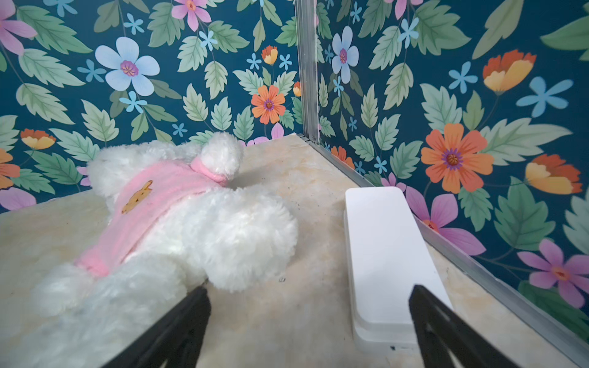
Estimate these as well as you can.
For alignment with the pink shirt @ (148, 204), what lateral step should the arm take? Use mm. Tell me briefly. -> Roughly 137 millimeters left.
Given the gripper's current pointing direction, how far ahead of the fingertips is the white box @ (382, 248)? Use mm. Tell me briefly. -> About 78 millimeters along the axis.
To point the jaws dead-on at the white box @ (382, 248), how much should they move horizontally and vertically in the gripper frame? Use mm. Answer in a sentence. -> You'd move 69 millimeters right and 47 millimeters down.
